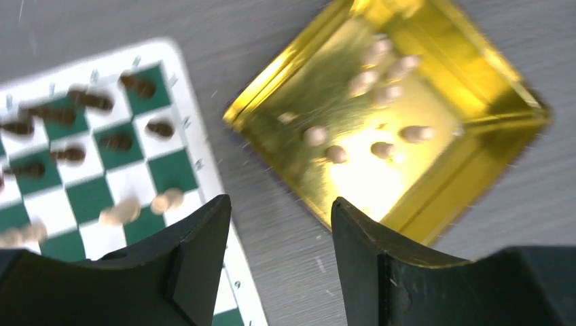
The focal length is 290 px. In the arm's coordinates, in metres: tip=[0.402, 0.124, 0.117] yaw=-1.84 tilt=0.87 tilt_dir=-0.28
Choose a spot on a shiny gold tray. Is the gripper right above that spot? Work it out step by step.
Shiny gold tray: at (318, 109)
Spot straight below the gripper: (279, 187)
Offset right in the picture ≈ 0.034 m
Offset up in the picture ≈ 0.066 m
Picture right, in the arm's axes = (cos(yaw), sin(yaw)) = (cos(-1.84), sin(-1.84)) = (-0.266, -0.964)
Picture up, in the arm's axes = (-sin(yaw), cos(yaw)) = (0.964, -0.266)
Move = offset right × picture right + offset up × picture up = 0.034 × (-0.266, -0.964) + 0.066 × (0.964, -0.266) = (0.055, -0.050) m
Target = tip + move = (0.402, 0.124) + (0.055, -0.050) = (0.457, 0.074) m
Length of the move = √(0.055² + (-0.050)²) = 0.074 m
Lined up (within 0.02 m)? 0.074 ≥ 0.02, so no
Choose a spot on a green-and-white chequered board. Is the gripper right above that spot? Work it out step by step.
Green-and-white chequered board: at (62, 200)
Spot straight below the gripper: (279, 187)
Offset right in the picture ≈ -0.185 m
Offset up in the picture ≈ -0.010 m
Picture right, in the arm's axes = (cos(yaw), sin(yaw)) = (cos(-1.84), sin(-1.84)) = (-0.266, -0.964)
Picture up, in the arm's axes = (-sin(yaw), cos(yaw)) = (0.964, -0.266)
Move = offset right × picture right + offset up × picture up = -0.185 × (-0.266, -0.964) + (-0.010) × (0.964, -0.266) = (0.040, 0.181) m
Target = tip + move = (0.402, 0.124) + (0.040, 0.181) = (0.442, 0.305) m
Length of the move = √(0.040² + 0.181²) = 0.185 m
Lined up (within 0.02 m)? 0.185 ≥ 0.02, so no
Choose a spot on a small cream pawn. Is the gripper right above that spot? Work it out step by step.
Small cream pawn: at (168, 200)
Spot straight below the gripper: (279, 187)
Offset right in the picture ≈ -0.093 m
Offset up in the picture ≈ -0.010 m
Picture right, in the arm's axes = (cos(yaw), sin(yaw)) = (cos(-1.84), sin(-1.84)) = (-0.266, -0.964)
Picture up, in the arm's axes = (-sin(yaw), cos(yaw)) = (0.964, -0.266)
Move = offset right × picture right + offset up × picture up = -0.093 × (-0.266, -0.964) + (-0.010) × (0.964, -0.266) = (0.015, 0.092) m
Target = tip + move = (0.402, 0.124) + (0.015, 0.092) = (0.417, 0.216) m
Length of the move = √(0.015² + 0.092²) = 0.093 m
Lined up (within 0.02 m)? 0.093 ≥ 0.02, so no
